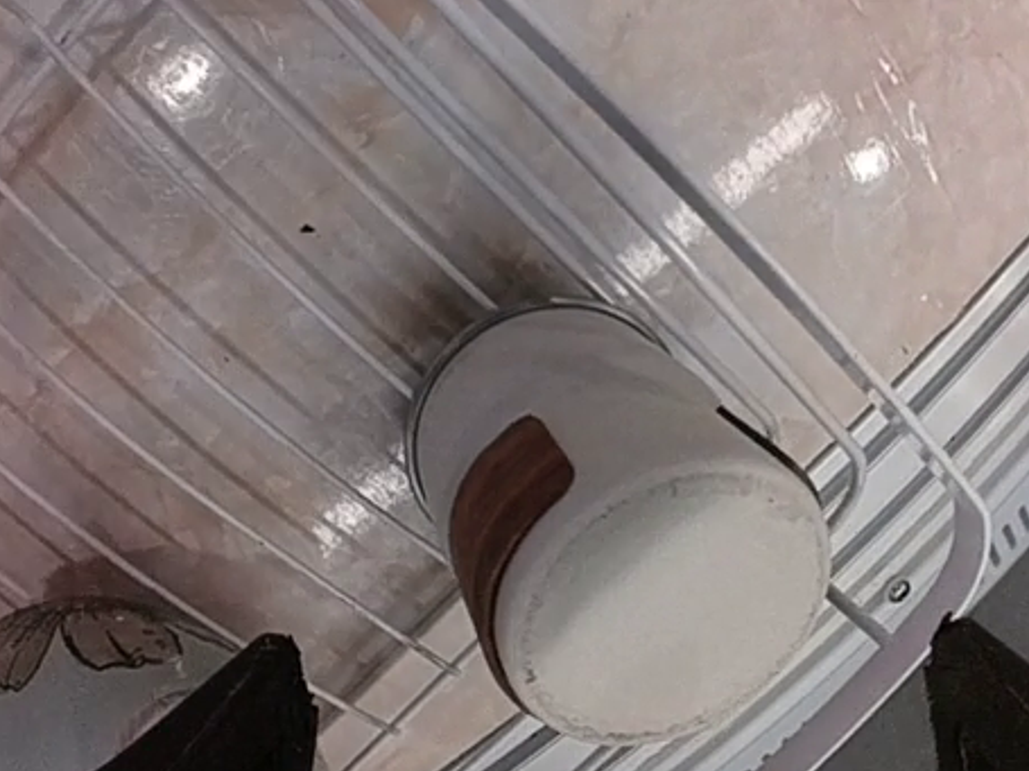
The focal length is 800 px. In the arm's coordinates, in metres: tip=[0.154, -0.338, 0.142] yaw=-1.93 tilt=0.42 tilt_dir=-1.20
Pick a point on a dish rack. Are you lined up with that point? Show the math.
Dish rack: pixel (19, 274)
Where the gripper would land: (559, 574)
Gap right in the image ≈ -0.124 m
Gap up in the image ≈ 0.040 m
Image right, in the arm's axes = (cos(yaw), sin(yaw)) = (cos(-1.93), sin(-1.93)) = (-0.352, -0.936)
Image up, in the arm's axes = (-sin(yaw), cos(yaw)) = (0.936, -0.352)
Move = gap right × image right + gap up × image up = -0.124 × (-0.352, -0.936) + 0.040 × (0.936, -0.352) = (0.081, 0.102) m
Target = tip + move = (0.154, -0.338) + (0.081, 0.102) = (0.235, -0.236) m
Length of the move = √(0.081² + 0.102²) = 0.130 m
Lined up (within 0.02 m)? 0.130 ≥ 0.02, so no
